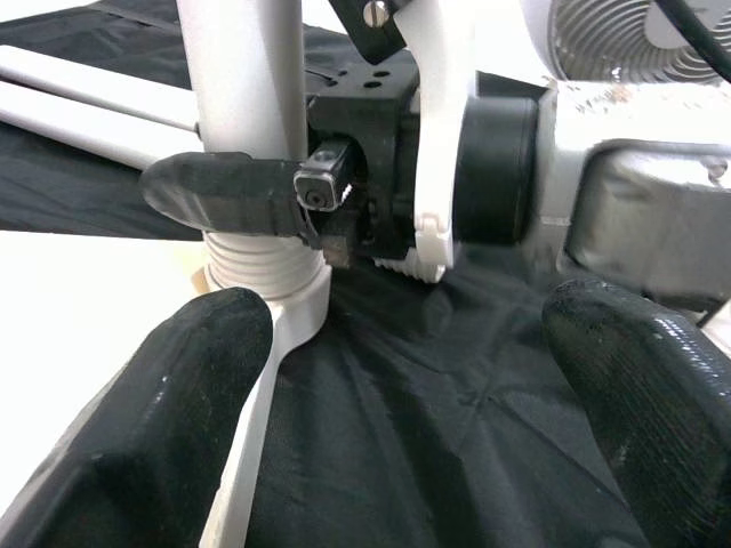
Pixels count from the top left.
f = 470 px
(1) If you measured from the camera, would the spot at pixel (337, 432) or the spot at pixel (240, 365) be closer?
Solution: spot at pixel (240, 365)
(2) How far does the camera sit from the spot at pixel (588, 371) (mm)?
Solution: 82
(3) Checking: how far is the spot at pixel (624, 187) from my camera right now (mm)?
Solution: 104
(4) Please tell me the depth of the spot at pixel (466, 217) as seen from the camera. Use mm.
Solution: 129
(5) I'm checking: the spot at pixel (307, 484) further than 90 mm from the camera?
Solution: yes
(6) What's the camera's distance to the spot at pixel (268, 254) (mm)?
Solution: 170
